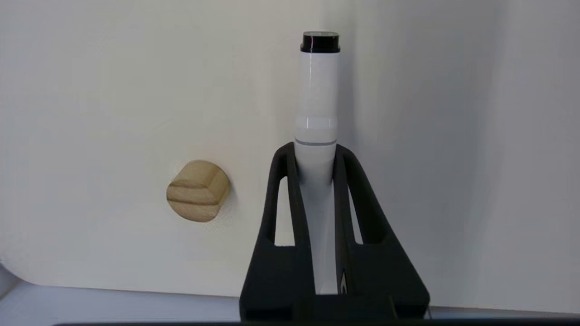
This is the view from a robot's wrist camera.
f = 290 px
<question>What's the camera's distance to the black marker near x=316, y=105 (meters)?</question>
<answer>Somewhere near 0.105 meters.</answer>
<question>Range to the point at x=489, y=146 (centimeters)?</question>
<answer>The depth is 14.5 centimeters.</answer>
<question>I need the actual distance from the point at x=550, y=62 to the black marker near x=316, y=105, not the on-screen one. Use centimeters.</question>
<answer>They're about 10.2 centimeters apart.</answer>
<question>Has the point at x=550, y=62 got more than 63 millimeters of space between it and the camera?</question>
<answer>Yes.</answer>
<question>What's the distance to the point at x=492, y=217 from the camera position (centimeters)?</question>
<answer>Approximately 16.8 centimeters.</answer>
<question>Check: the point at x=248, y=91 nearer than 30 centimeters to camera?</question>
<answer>Yes.</answer>
